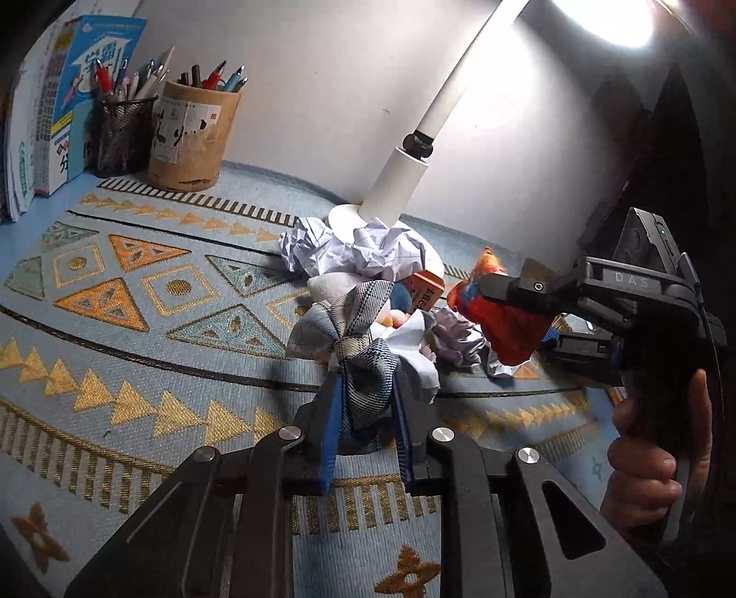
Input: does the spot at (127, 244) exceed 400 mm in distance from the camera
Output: no
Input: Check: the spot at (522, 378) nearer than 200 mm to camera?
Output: no
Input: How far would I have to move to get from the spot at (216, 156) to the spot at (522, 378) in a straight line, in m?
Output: 0.431 m
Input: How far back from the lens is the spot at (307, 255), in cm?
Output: 21.5 cm
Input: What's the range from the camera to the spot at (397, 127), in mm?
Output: 325 mm
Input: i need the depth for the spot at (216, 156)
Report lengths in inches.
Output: 10.0 in
